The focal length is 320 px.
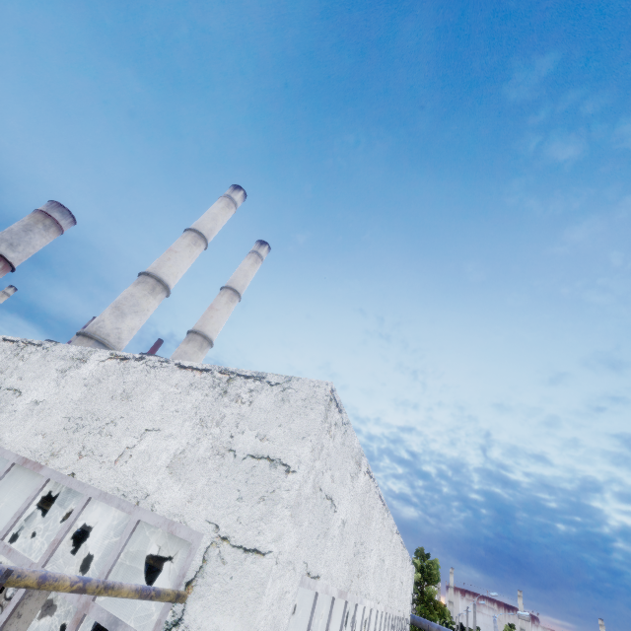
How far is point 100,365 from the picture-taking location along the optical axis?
8.16 meters

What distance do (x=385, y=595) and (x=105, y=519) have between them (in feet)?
35.6

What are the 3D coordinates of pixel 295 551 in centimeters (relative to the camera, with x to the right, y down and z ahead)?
(-30, 355, 474)

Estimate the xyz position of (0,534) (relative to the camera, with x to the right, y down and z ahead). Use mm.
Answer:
(-5624, 3917, 5633)

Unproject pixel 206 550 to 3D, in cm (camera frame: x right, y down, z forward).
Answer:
(-156, 336, 450)

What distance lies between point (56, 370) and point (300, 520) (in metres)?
7.89

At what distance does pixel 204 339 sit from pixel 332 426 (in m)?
25.4

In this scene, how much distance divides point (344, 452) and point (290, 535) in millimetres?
2383

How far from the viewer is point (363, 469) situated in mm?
8242

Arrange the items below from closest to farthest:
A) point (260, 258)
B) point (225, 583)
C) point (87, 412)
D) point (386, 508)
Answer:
point (225, 583), point (87, 412), point (386, 508), point (260, 258)

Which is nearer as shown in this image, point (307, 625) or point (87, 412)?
point (307, 625)

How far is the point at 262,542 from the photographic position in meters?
4.38

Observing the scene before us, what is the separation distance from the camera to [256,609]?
3898mm

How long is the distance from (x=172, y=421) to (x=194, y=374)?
110 cm

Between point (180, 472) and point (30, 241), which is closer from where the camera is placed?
point (180, 472)

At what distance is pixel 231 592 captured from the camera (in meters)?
4.09

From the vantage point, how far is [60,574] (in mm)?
2832

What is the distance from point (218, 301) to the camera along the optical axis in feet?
104

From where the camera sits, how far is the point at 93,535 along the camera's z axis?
11.8 m

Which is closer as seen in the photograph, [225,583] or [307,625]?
[225,583]

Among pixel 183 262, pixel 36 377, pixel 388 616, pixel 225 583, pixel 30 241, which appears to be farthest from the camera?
pixel 30 241

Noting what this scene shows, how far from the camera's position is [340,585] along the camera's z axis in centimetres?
689

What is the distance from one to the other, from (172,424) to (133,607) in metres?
8.05
